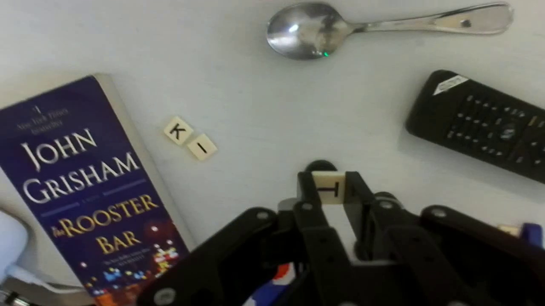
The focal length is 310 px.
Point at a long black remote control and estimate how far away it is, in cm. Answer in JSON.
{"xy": [481, 127], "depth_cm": 24.6}
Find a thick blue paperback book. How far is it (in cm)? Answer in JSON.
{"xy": [85, 182], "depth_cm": 24.5}
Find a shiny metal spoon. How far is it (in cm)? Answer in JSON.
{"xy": [336, 28], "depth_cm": 23.0}
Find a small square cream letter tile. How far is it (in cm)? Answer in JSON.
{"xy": [328, 194], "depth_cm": 16.5}
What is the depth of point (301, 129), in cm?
26.7
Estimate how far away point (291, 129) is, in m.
0.267
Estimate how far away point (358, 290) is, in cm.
7.6
